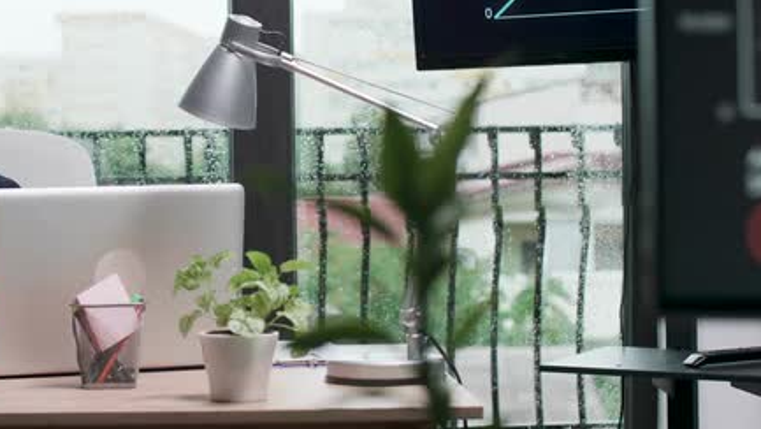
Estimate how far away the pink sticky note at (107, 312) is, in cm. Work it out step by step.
Endpoints: (91, 285), (125, 339)
True span ≈ 8.4 cm
Apparent span = √((125 − 91)² + (339 − 285)²) = 64 px
Focal length ≈ 2200 px
Distance from the camera = focal length × true span ÷ apparent span = 2200 × 8.4 ÷ 64 = 288.8 cm
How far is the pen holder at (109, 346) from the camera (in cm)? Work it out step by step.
Endpoints: (109, 305), (109, 387)
True span ≈ 11.0 cm
Apparent span = 387 − 305 = 82 px
Distance from the camera = focal length × true span ÷ apparent span = 2200 × 11.0 ÷ 82 = 295.1 cm
